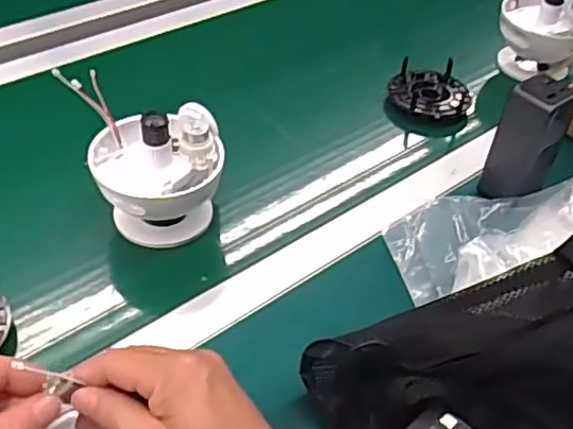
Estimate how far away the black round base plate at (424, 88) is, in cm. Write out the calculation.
Endpoints: (387, 96), (473, 96)
True span ≈ 10.3 cm
Span in pixels = 473 - 387 = 86 px
Focal length ≈ 680 px
Depth = focal length · true span / span in pixels = 680 · 10.3 / 86 = 81.4 cm
